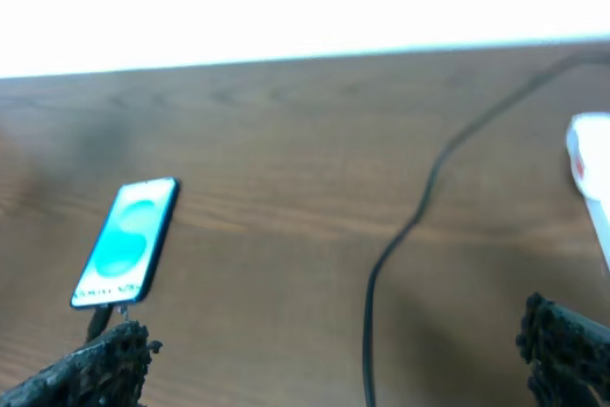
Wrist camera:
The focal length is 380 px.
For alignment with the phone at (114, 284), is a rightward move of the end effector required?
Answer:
No.
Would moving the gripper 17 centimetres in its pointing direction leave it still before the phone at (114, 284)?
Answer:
Yes.
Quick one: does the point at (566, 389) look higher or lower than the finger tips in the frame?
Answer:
Lower.
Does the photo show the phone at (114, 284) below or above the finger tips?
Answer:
Above.
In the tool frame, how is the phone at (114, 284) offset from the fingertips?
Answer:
Left by 19.3 centimetres, down by 14.0 centimetres, forward by 21.7 centimetres.
